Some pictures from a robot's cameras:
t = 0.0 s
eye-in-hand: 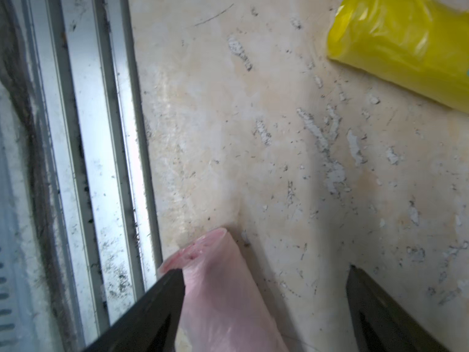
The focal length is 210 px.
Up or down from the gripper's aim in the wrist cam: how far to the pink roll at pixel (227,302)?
1.9 inches down
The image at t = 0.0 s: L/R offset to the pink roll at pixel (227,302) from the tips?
0.9 inches left
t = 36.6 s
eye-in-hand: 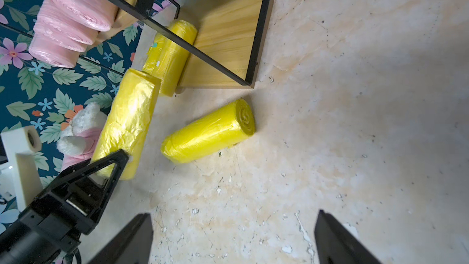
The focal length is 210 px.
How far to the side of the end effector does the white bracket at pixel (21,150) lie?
8.7 inches left
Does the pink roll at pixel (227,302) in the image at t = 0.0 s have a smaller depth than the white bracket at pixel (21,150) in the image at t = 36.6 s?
yep
